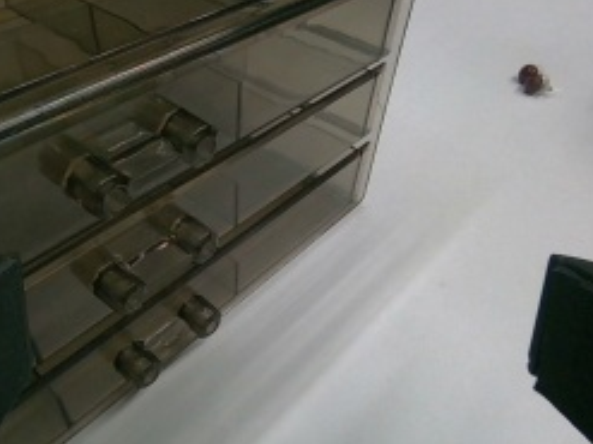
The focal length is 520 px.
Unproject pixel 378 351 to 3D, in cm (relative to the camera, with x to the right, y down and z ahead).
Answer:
(2.8, 4.6, 18.9)

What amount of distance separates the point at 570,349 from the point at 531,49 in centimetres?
35.2

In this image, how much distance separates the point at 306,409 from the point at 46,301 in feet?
0.301

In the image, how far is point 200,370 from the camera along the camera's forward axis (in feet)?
0.569

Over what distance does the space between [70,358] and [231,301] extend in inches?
2.72

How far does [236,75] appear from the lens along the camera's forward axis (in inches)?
5.22

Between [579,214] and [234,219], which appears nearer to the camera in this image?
[234,219]

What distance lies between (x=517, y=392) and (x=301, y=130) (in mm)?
114

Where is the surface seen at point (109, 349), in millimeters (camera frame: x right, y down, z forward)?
(-54, 37, 143)

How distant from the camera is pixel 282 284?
0.205 m

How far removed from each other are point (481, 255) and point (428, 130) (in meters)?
0.093

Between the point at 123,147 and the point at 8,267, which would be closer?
the point at 8,267

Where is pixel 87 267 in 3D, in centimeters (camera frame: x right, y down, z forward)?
(-5.1, 1.1, 12.1)

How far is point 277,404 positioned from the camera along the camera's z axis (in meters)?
0.169

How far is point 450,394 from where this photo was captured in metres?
0.180

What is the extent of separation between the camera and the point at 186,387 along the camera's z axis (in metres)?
0.168

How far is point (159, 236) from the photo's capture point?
136 millimetres

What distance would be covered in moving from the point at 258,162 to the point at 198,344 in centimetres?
6.9

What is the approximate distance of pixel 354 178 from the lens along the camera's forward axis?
0.225 m

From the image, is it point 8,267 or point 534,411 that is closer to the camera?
point 8,267

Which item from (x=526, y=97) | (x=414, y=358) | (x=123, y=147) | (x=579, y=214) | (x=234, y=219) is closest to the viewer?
(x=123, y=147)

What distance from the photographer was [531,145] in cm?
29.6

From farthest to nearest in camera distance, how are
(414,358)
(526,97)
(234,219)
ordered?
(526,97), (414,358), (234,219)
